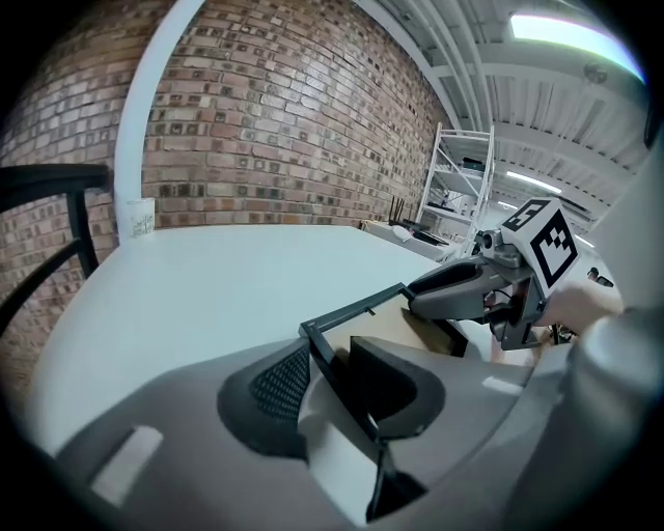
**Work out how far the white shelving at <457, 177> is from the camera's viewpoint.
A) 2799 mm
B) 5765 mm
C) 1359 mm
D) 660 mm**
C) 1359 mm

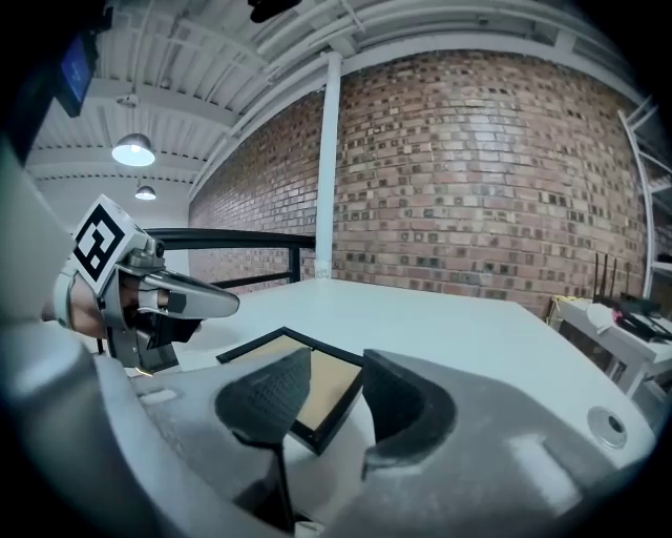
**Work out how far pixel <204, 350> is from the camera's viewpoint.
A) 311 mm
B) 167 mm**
B) 167 mm

